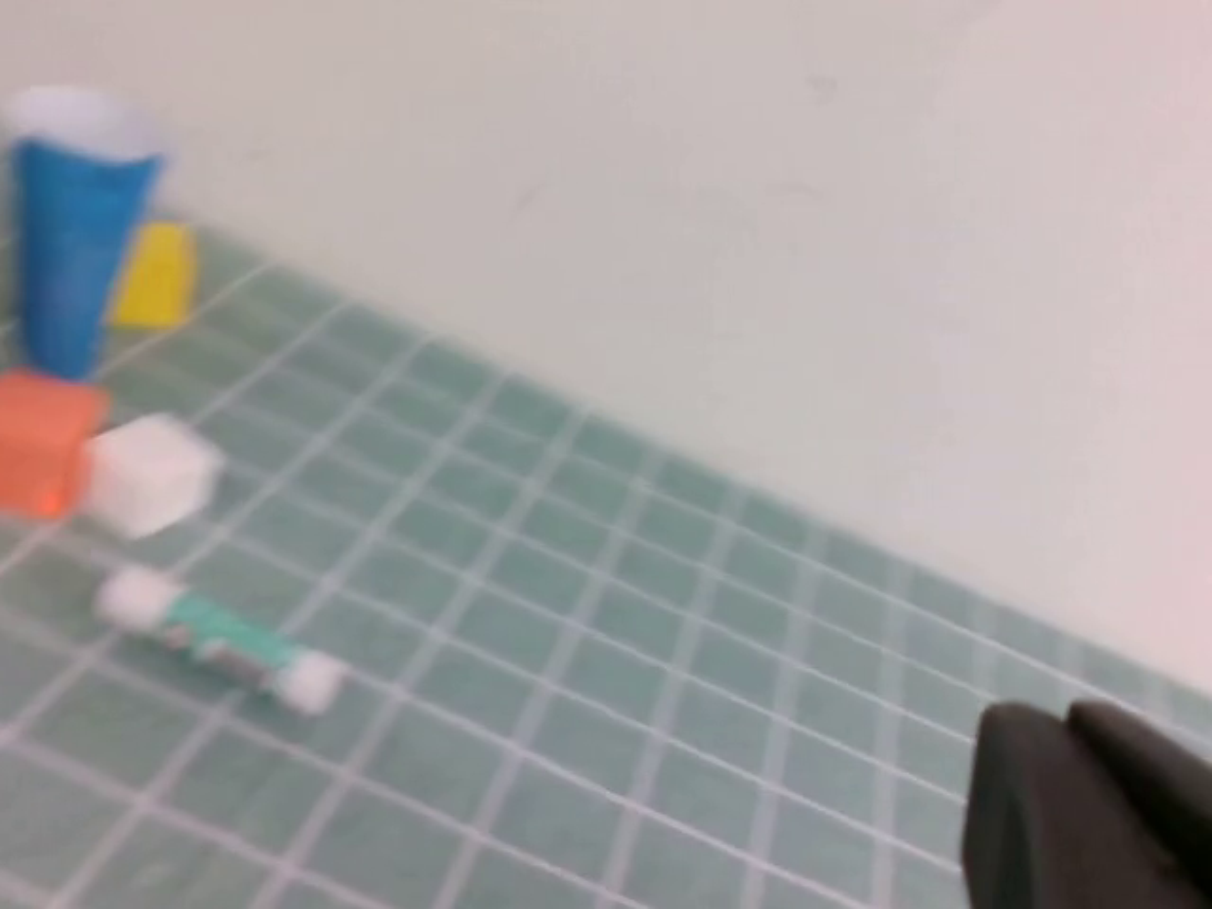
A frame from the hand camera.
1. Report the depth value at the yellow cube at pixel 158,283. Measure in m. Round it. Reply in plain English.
The distance between the lens and the yellow cube at pixel 158,283 is 0.51 m.
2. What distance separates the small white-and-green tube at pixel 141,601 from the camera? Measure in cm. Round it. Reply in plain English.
From the lens, the small white-and-green tube at pixel 141,601 is about 37 cm away.
